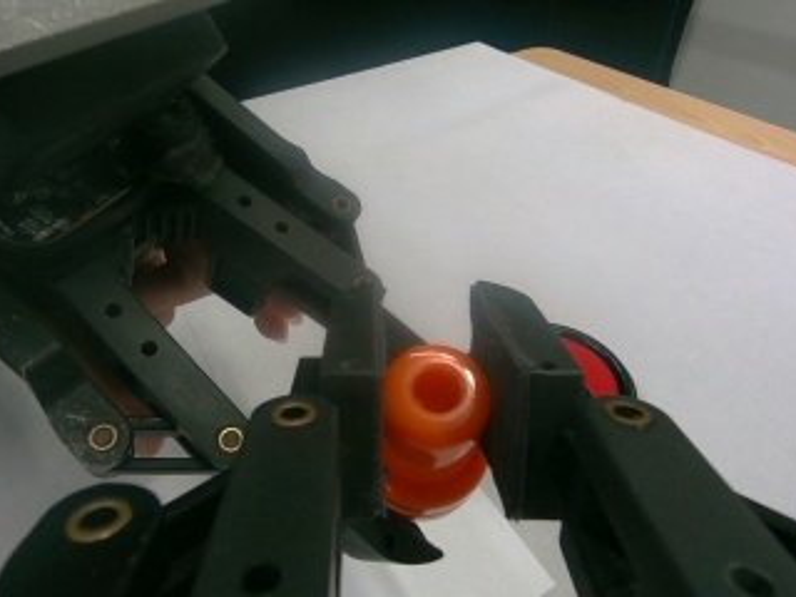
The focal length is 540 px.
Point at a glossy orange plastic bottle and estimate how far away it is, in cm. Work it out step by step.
Location: (436, 389)
Opposite edges: (437, 347), (437, 516)
Size in the image = 516 − 347 = 169 px
Physical size ≈ 3.6 cm
Depth = focal length × physical size ÷ size in the image = 540 × 3.6 ÷ 169 = 11.5 cm
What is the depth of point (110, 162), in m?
0.088
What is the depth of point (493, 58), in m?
0.536
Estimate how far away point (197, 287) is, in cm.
16.1
